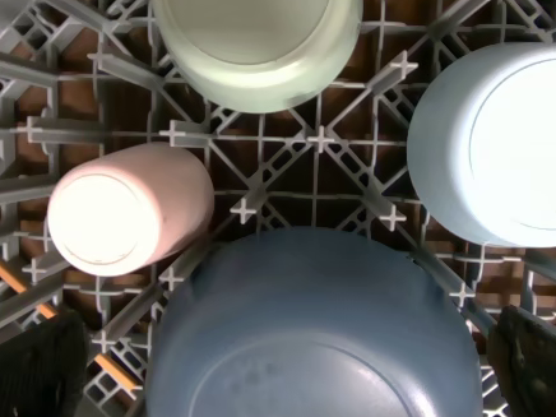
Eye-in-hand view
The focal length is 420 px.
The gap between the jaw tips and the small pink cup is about 12.6 centimeters.
